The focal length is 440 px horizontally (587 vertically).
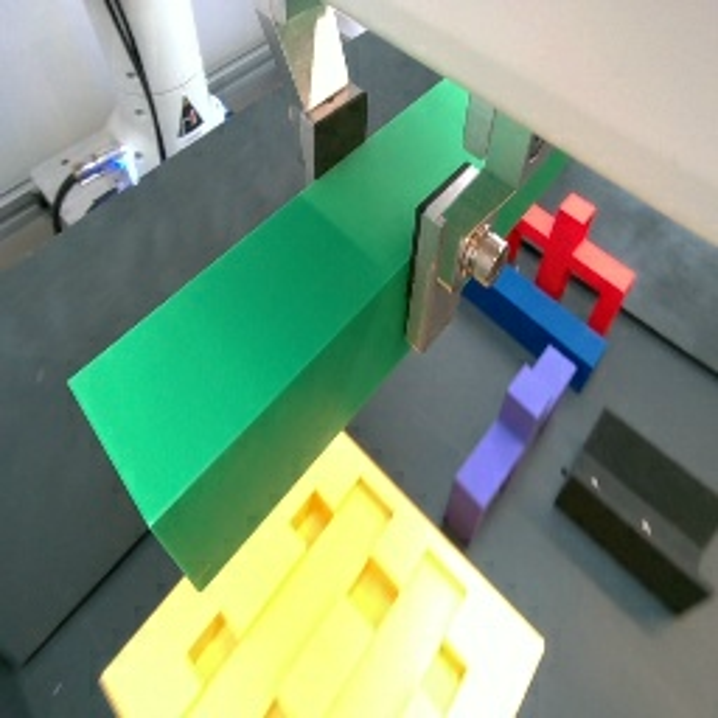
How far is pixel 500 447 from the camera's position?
0.382 m

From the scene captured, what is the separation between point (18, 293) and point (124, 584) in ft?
0.684

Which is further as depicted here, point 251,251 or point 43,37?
point 43,37

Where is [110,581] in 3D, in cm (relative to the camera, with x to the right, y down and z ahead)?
(-21.8, 15.0, 39.6)

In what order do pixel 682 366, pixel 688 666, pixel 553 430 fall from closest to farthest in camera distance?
pixel 688 666 → pixel 553 430 → pixel 682 366

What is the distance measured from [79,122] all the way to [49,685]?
722mm

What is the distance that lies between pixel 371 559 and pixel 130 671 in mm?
188

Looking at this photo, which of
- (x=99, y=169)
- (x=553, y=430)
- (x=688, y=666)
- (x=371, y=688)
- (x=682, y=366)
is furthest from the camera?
(x=99, y=169)

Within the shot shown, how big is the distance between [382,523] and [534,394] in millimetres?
152

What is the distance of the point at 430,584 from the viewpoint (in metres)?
0.351

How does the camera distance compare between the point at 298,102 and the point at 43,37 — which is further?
the point at 43,37

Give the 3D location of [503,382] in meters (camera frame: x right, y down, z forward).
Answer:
(0.173, 0.018, 0.496)

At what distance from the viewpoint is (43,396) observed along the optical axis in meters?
0.365

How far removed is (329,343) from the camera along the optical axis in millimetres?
122

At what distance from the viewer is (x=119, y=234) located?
395 millimetres

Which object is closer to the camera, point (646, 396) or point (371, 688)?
point (371, 688)

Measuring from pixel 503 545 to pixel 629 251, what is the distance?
33.3 cm

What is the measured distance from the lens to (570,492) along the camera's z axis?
40.4cm

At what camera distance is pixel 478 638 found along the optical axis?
12.75 inches

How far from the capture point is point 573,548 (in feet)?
1.339

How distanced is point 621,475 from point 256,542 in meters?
0.354

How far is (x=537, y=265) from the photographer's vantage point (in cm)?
58.8

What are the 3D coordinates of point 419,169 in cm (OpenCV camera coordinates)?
(2.5, -5.3, 16.1)
